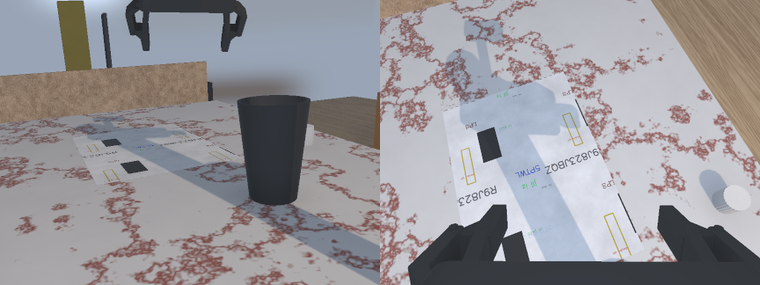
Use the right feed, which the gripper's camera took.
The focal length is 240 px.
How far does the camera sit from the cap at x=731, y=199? ~11.1in
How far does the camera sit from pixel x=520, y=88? ~15.7in
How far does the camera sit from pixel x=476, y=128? ~14.7in
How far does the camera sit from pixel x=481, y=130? ~14.6in
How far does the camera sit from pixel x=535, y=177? ~13.2in
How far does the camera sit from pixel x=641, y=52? ~16.4in
